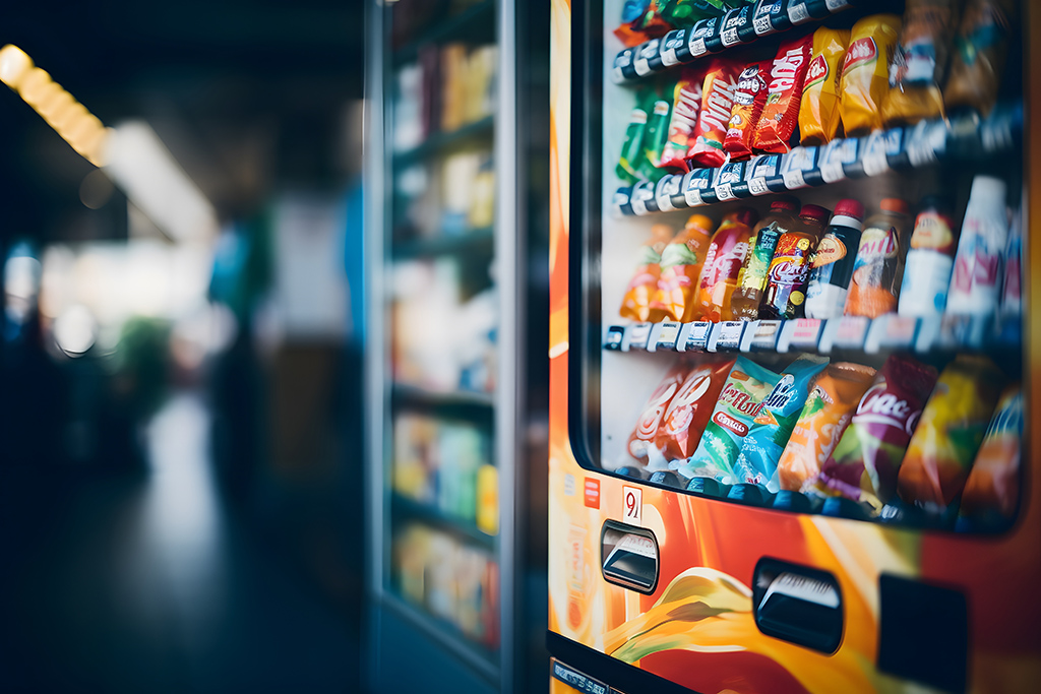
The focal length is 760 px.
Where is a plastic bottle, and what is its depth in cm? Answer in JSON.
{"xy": [980, 250], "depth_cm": 93.0}
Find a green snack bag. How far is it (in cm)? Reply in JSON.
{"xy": [730, 423], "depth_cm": 121.4}
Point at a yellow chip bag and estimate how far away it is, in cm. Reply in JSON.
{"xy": [867, 73], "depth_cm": 106.0}
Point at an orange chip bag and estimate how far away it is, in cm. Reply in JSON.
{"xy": [822, 423], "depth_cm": 109.4}
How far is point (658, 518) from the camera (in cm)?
115.2
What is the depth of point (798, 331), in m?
1.052
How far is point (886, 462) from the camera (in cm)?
100.9
